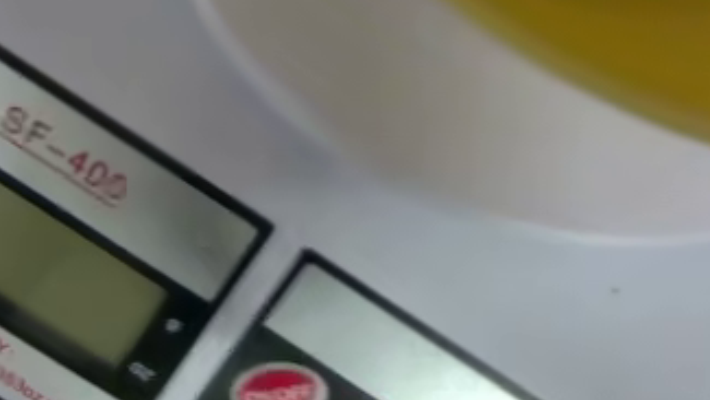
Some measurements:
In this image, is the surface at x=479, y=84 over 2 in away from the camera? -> yep
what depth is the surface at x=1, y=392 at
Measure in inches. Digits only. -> 4.7
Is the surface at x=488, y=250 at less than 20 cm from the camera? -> yep
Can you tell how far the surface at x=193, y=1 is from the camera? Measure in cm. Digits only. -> 9.8
